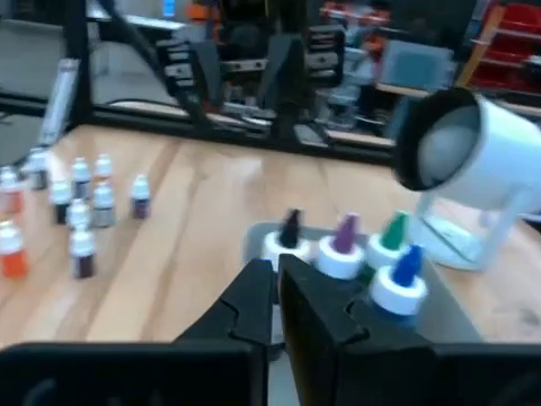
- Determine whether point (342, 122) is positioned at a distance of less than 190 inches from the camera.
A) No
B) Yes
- B
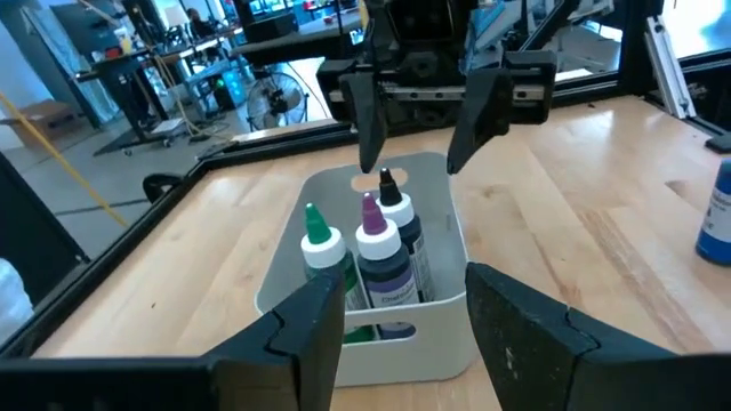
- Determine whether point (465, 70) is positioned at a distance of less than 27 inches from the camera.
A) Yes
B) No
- A
